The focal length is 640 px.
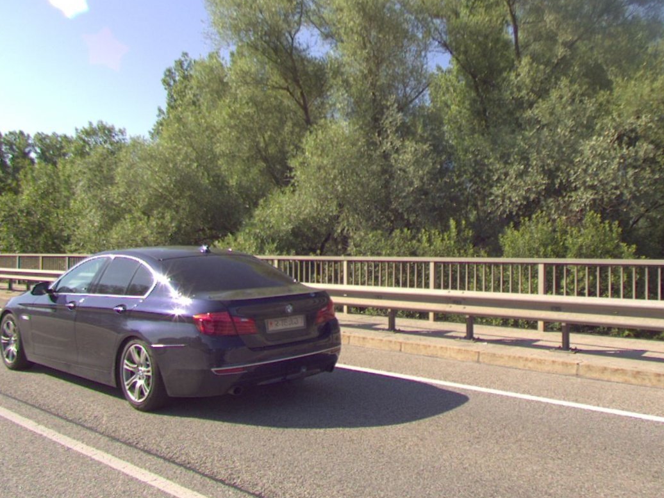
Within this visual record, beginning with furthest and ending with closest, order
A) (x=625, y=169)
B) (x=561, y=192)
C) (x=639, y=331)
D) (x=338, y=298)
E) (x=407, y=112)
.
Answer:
(x=407, y=112) → (x=561, y=192) → (x=625, y=169) → (x=639, y=331) → (x=338, y=298)

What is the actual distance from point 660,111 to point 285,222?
40.9 ft

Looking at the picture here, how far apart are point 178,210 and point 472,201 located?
33.8 feet

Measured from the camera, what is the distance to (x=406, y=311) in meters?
8.58

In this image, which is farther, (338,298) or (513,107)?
(513,107)

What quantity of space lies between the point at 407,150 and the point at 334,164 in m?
2.40

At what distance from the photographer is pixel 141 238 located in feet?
74.0

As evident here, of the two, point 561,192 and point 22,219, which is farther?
point 22,219

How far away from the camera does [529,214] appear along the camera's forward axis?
67.8 ft

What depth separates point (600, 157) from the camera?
1712 cm

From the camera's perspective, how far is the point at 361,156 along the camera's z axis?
20700 millimetres

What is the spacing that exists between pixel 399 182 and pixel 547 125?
19.2ft

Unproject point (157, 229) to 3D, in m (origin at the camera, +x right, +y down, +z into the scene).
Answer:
(-5.90, -0.64, 22.08)

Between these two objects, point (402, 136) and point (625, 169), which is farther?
point (402, 136)

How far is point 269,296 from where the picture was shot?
562cm

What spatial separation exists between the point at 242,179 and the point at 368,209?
813cm

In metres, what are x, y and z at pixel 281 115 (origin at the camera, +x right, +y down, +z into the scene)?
(-2.08, -5.36, 26.48)

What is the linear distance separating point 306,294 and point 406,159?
15012 millimetres

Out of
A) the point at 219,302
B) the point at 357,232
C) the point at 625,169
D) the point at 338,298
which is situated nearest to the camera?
the point at 219,302

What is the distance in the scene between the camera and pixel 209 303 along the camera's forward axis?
536 cm

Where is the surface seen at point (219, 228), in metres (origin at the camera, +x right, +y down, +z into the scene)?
(-4.12, -0.74, 23.85)

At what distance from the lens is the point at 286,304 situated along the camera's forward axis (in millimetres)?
5298

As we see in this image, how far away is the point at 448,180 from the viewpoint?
70.2 ft
